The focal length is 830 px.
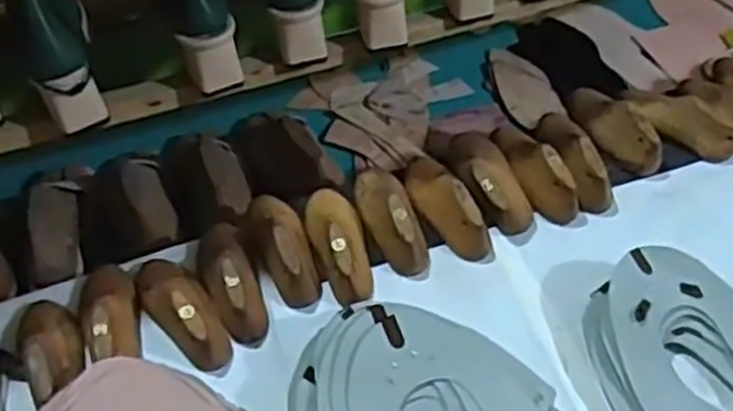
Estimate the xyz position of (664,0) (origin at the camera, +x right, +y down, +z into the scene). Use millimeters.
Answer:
(473, -325, 1282)

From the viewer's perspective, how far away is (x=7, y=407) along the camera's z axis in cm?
75.2

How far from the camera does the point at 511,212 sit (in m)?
0.802

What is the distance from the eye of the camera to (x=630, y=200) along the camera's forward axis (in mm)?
857

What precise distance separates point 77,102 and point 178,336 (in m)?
0.239

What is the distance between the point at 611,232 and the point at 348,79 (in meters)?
0.512

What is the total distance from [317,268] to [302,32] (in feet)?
0.781

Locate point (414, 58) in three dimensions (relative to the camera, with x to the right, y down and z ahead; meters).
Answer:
(0.072, -0.219, 1.230)

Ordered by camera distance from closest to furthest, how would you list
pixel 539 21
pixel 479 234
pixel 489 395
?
pixel 489 395, pixel 479 234, pixel 539 21

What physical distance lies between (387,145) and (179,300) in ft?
1.455

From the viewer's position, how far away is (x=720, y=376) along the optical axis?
696mm

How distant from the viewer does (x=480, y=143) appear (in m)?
0.872

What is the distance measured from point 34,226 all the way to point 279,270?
1.018ft

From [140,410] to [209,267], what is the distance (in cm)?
16.8

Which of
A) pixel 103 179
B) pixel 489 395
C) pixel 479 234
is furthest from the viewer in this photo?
pixel 103 179

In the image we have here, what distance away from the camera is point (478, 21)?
0.904 m

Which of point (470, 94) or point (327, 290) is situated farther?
point (470, 94)

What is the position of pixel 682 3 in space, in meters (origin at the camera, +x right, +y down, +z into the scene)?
(0.498, -0.319, 1.274)

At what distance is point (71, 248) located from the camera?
0.953 m

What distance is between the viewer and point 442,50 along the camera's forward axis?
1237mm

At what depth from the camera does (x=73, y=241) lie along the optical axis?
96.0 cm

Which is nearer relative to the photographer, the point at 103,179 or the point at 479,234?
the point at 479,234

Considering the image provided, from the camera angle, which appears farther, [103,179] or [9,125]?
[103,179]
